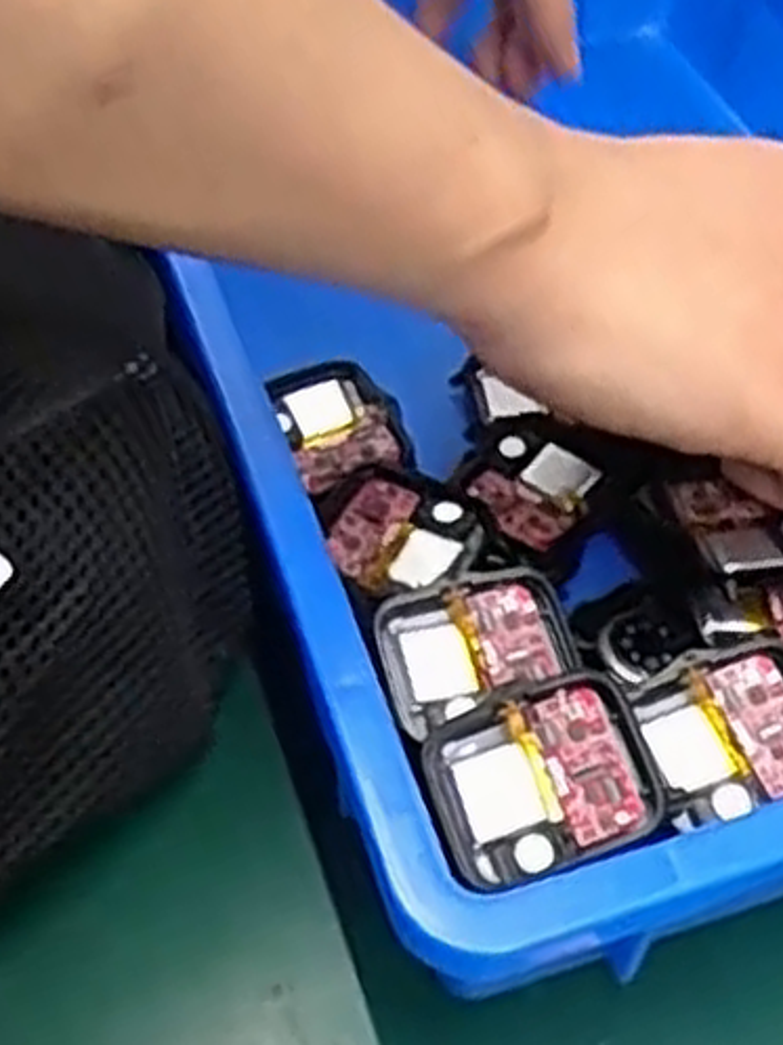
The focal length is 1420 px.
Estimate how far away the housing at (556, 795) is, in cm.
28.3
